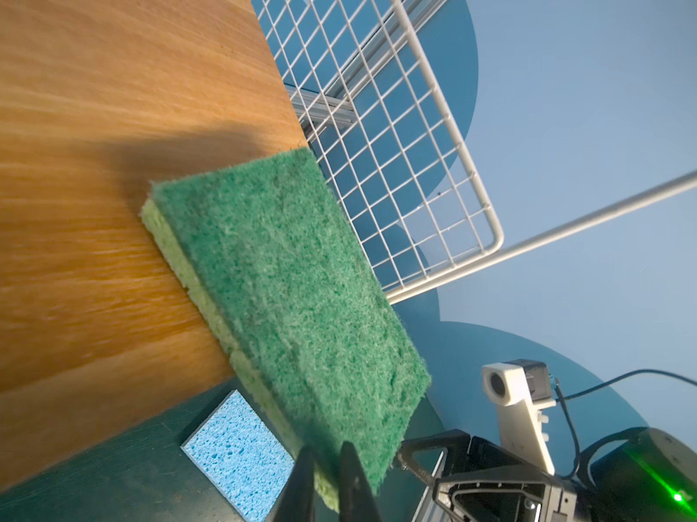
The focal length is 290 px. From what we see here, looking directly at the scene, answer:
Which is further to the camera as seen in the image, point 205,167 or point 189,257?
point 205,167

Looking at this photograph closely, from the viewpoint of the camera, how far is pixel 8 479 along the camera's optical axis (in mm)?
55

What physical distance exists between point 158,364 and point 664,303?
2.042 ft

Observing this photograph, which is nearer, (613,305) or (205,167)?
(205,167)

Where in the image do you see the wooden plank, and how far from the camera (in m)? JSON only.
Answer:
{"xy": [50, 225], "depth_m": 0.076}

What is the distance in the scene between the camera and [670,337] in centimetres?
45.2

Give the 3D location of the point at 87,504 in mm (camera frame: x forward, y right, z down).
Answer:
(214, -214, 186)

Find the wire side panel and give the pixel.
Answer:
(390, 158)

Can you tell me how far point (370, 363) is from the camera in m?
0.115

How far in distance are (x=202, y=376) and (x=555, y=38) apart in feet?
1.862

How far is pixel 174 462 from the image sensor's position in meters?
0.268

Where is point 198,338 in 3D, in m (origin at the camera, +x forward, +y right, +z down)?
(0.093, -0.050, 0.024)

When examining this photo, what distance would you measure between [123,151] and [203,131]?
1.41 inches

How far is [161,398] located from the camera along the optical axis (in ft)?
0.263

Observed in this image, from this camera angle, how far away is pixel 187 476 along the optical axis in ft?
0.894

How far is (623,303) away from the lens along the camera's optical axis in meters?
0.470

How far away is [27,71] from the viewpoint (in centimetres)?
8.6

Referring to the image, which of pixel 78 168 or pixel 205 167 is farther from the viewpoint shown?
pixel 205 167

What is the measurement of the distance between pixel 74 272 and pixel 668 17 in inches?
23.78
